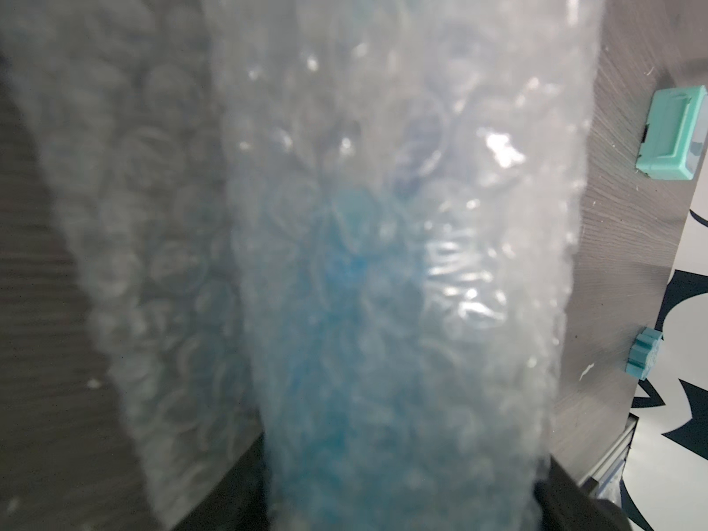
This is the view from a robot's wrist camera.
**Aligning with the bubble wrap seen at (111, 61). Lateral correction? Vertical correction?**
5.2 centimetres left and 9.4 centimetres up

